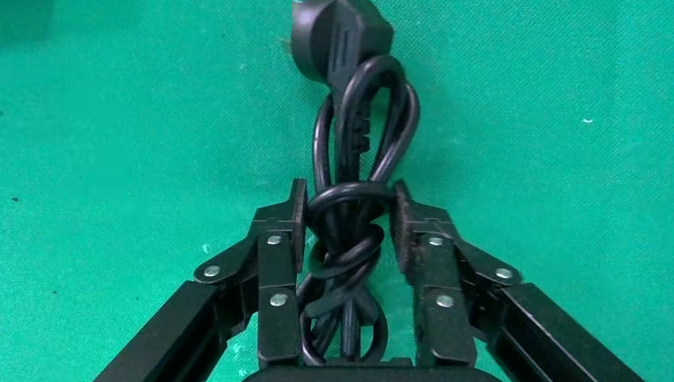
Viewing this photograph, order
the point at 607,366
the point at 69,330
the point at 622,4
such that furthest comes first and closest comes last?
the point at 69,330, the point at 622,4, the point at 607,366

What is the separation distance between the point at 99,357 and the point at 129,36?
17.6cm

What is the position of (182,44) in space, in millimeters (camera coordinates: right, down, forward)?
(-73, -70, 177)

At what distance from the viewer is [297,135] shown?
0.182 m

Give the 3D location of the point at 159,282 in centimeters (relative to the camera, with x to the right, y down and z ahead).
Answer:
(-9.5, 4.9, 20.0)

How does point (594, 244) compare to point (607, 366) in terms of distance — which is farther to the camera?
point (594, 244)

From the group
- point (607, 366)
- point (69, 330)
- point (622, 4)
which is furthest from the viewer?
point (69, 330)

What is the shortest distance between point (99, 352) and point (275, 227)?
0.530ft

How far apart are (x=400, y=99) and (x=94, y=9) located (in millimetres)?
152

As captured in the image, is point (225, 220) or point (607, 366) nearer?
point (607, 366)

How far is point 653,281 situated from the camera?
186 millimetres

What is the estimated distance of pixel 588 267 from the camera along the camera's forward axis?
0.611 ft

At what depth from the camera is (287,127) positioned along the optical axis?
18.2 centimetres

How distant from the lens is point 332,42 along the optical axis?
14.2 cm

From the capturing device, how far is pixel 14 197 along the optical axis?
197 mm

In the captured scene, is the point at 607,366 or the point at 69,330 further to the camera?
the point at 69,330

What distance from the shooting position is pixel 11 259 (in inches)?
8.00

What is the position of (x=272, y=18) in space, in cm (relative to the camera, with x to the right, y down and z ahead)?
(-3.0, -7.9, 17.3)

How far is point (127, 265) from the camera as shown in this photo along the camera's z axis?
0.655ft

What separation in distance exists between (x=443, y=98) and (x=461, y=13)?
0.038m

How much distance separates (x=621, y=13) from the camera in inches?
6.49

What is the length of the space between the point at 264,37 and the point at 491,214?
0.136 meters

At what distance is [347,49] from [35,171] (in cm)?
17.6
